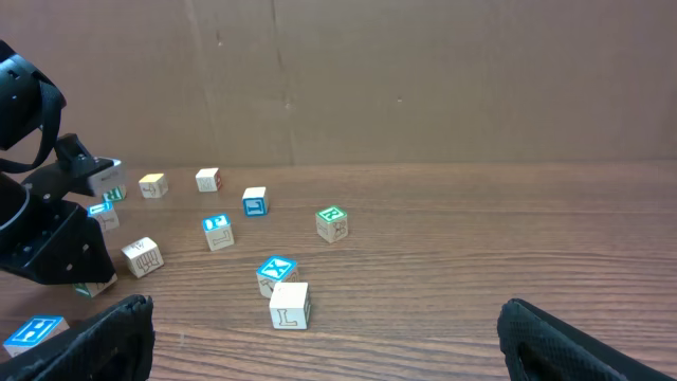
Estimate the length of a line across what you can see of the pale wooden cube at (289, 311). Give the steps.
Physical size ≈ 3.9 cm
Edges: (289, 283), (289, 328)
Apparent size = 328 - 283 = 45 px
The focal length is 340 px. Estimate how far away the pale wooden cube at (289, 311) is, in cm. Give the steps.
Distance from the camera = focal length × physical size / apparent size = 340 × 3.9 / 45 = 29.5 cm
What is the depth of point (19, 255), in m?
0.278
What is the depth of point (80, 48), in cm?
60.8
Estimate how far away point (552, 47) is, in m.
0.509
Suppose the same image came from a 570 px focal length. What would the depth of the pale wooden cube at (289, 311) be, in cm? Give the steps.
Distance from the camera = focal length × physical size / apparent size = 570 × 3.9 / 45 = 49.4 cm
